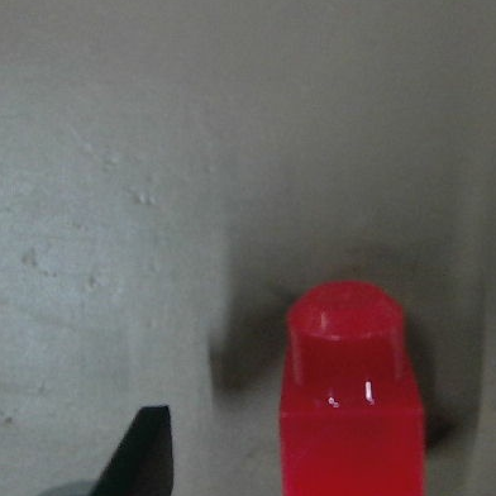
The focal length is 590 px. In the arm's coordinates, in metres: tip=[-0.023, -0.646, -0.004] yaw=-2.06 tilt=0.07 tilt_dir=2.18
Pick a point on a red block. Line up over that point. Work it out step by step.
Red block: at (353, 416)
Spot straight below the gripper: (347, 416)
Gap right in the picture ≈ 0.000 m
Gap up in the picture ≈ 0.017 m
Picture right, in the arm's axes = (cos(yaw), sin(yaw)) = (cos(-2.06), sin(-2.06)) = (-0.470, -0.883)
Picture up, in the arm's axes = (-sin(yaw), cos(yaw)) = (0.883, -0.470)
Move = gap right · picture right + gap up · picture up = 0.000 · (-0.470, -0.883) + 0.017 · (0.883, -0.470) = (0.015, -0.008) m
Target = tip + move = (-0.023, -0.646) + (0.015, -0.008) = (-0.008, -0.654) m
Length of the move = √(0.015² + (-0.008)²) = 0.017 m
Already lined up (within 0.02 m)? 0.017 < 0.02, so yes
